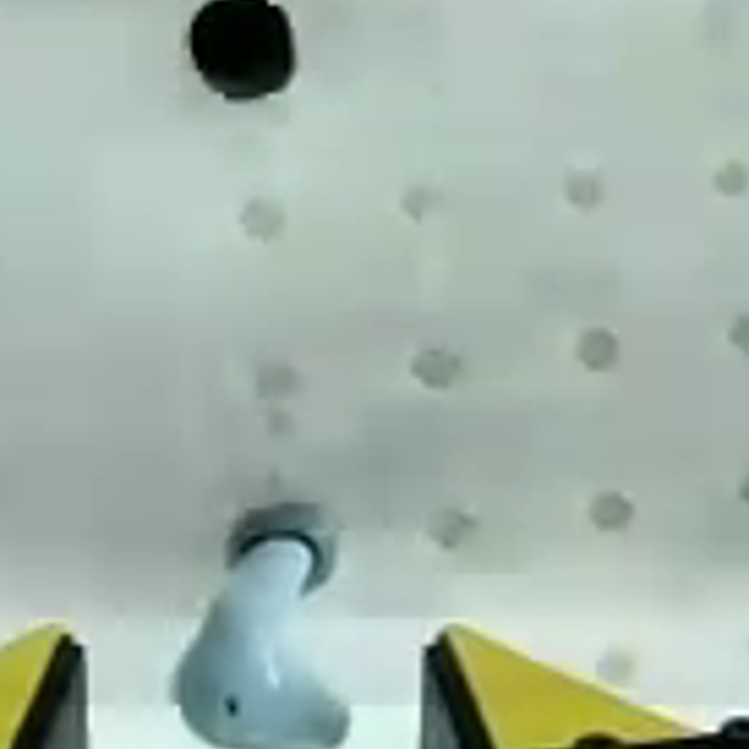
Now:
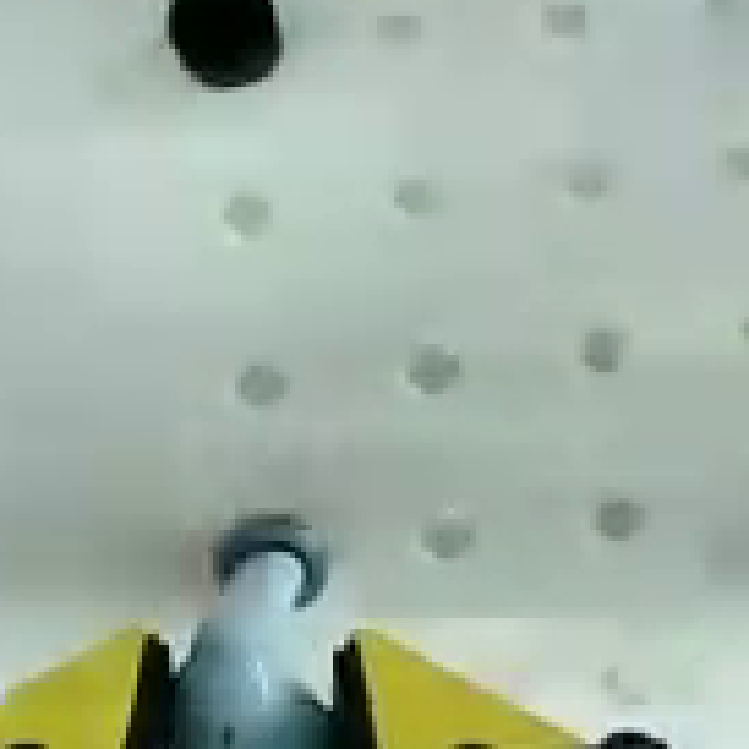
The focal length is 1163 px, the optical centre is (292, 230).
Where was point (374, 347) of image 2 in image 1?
[380, 346]
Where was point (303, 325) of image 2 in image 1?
[312, 325]
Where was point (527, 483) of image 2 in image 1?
[525, 477]
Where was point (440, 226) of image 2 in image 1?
[444, 232]
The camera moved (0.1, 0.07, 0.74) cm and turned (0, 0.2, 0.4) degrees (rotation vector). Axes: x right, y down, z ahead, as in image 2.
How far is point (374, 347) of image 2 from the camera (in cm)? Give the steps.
Match in image 1: (380, 346)
Lens distortion: small
With the camera's turn undone = (380, 346) rotated by (0, -0.2, -0.4) degrees = (377, 345)
Parallax in x = 377 - 374 = 3 px, too small to triangulate
Depth by eye ≈ 13.2 cm
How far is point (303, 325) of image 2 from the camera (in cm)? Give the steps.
Match in image 1: (312, 325)
Lens distortion: small
With the camera's turn undone = (312, 325) rotated by (0, -0.2, -0.4) degrees = (309, 325)
Parallax in x = 309 - 303 = 6 px, too small to triangulate
Depth by eye ≈ 13.3 cm
